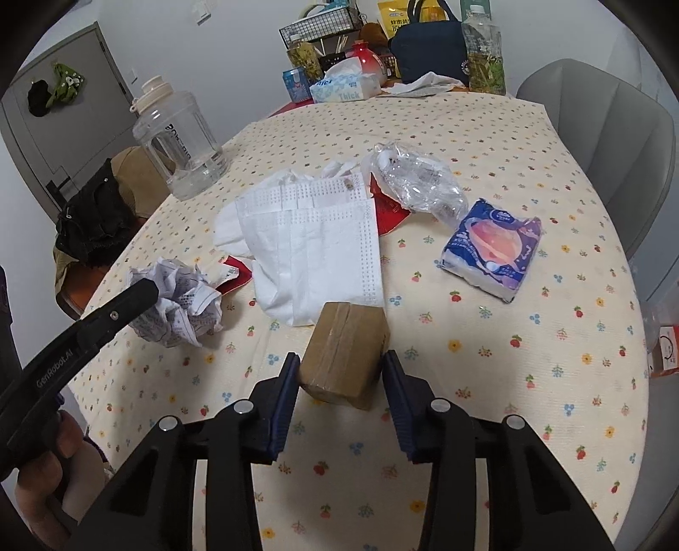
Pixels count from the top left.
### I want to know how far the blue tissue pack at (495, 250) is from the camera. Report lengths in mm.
140 millimetres

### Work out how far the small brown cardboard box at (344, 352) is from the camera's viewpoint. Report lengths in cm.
11.3 centimetres

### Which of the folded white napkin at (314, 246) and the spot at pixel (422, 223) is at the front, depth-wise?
the folded white napkin at (314, 246)

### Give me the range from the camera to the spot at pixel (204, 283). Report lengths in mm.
170 millimetres

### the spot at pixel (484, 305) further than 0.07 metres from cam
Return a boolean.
true

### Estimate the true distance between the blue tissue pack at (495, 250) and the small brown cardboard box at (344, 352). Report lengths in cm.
11.1 centimetres

